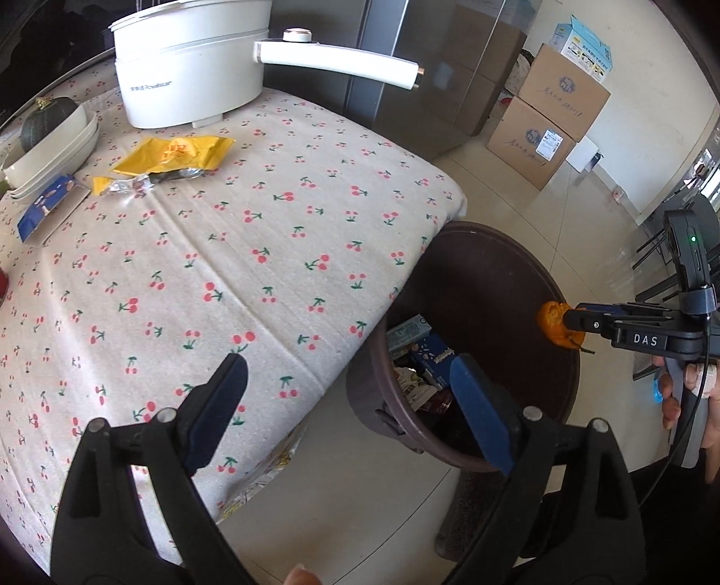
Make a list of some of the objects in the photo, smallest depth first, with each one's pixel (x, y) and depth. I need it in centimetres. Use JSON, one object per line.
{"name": "yellow snack wrapper", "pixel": [154, 155], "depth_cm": 21.7}
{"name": "brown plastic trash can", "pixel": [477, 288], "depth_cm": 35.7}
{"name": "light blue box", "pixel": [398, 338], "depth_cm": 42.6}
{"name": "dark blue box", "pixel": [432, 353], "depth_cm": 44.9}
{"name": "brown cardboard box", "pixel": [533, 146], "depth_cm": 87.2}

